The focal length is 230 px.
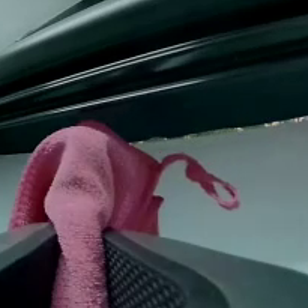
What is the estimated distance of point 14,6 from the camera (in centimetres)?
42.4

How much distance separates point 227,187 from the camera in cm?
14.3

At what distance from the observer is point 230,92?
14.9cm

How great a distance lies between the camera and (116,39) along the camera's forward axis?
0.13 meters

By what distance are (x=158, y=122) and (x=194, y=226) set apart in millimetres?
79

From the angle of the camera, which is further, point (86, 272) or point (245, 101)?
point (245, 101)

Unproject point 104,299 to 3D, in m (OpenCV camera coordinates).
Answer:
(-0.018, 0.065, 0.093)

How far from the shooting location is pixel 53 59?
14.6 centimetres

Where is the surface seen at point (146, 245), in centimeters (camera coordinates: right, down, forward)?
(-0.2, 3.6, 9.1)

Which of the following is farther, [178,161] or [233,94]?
[178,161]

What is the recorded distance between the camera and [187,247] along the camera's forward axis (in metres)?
0.09

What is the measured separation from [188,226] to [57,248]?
2.93 inches

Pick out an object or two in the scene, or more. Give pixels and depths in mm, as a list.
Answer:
- pink cloth (74, 242): 97 mm
- dark top rail (238, 17): 114 mm

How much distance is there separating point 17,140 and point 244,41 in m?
0.23

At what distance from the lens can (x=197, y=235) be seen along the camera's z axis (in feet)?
0.43

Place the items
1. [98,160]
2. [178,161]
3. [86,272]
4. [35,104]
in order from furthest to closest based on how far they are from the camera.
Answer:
[178,161], [35,104], [98,160], [86,272]

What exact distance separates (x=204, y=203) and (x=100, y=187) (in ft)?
0.22

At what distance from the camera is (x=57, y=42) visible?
142mm
